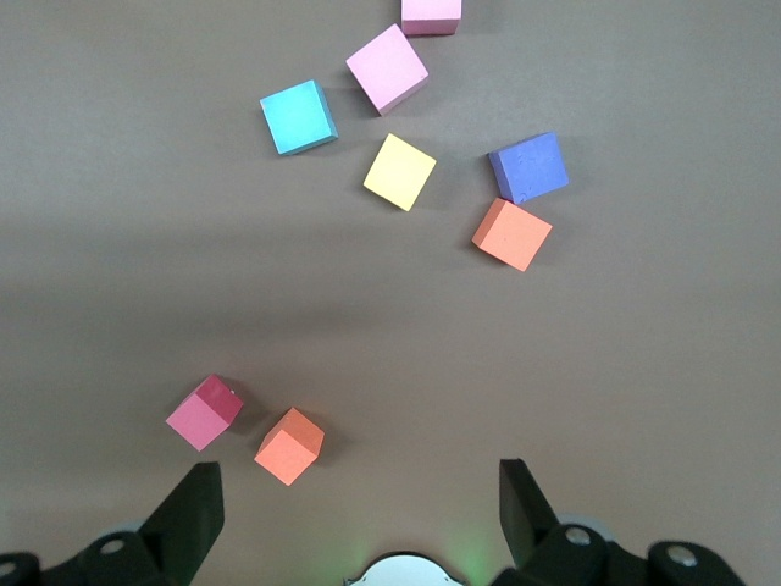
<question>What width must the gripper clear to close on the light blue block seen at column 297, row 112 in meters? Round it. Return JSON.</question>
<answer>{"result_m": 0.07}</answer>
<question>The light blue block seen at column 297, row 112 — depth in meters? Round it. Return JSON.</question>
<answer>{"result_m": 0.50}</answer>
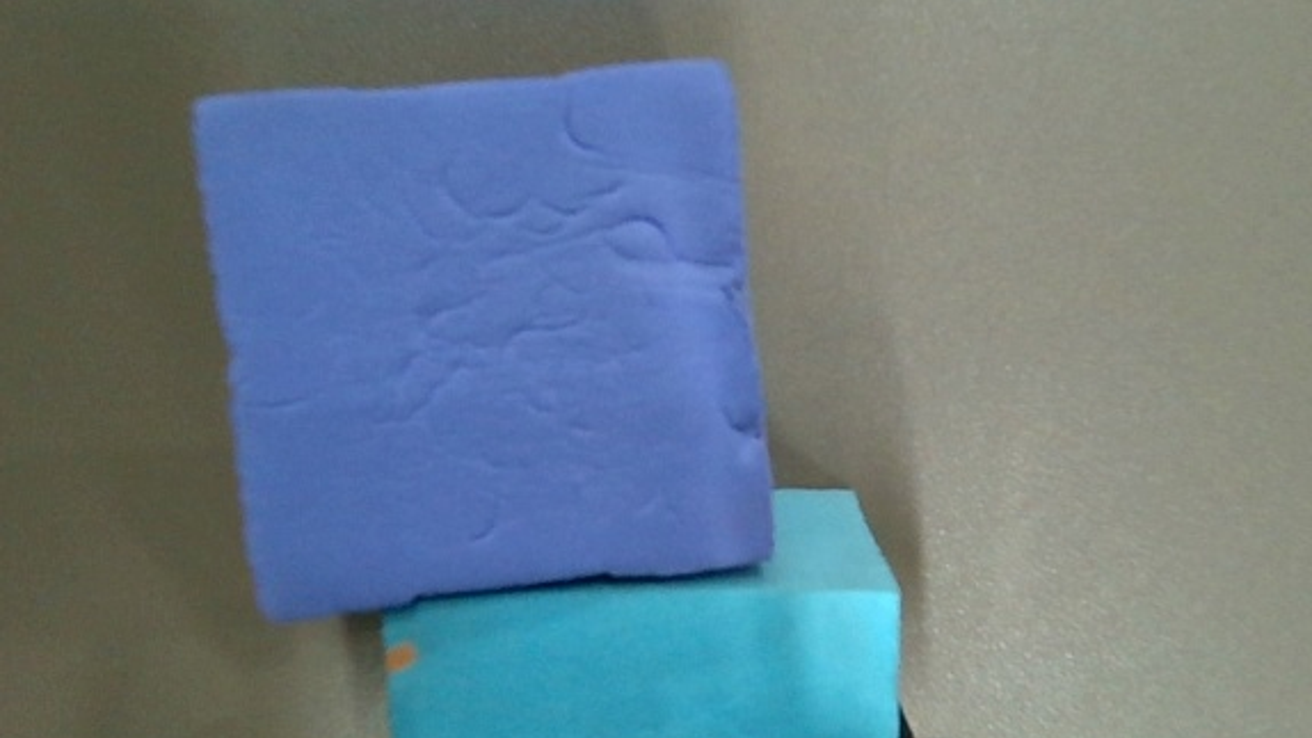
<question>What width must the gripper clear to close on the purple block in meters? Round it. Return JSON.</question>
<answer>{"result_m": 0.05}</answer>
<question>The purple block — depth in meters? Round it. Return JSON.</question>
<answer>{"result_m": 0.10}</answer>
